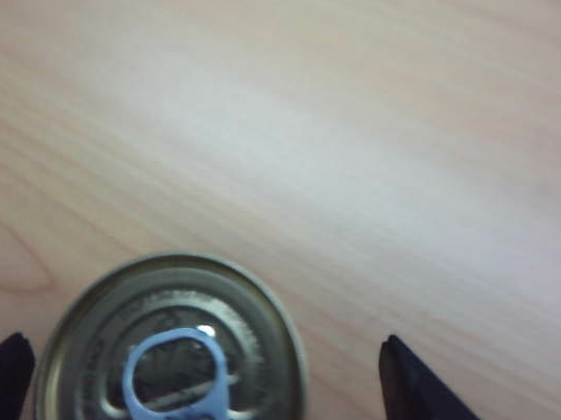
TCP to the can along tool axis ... 1.4 centimetres
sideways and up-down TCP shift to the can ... left: 1.1 centimetres / up: 0.2 centimetres
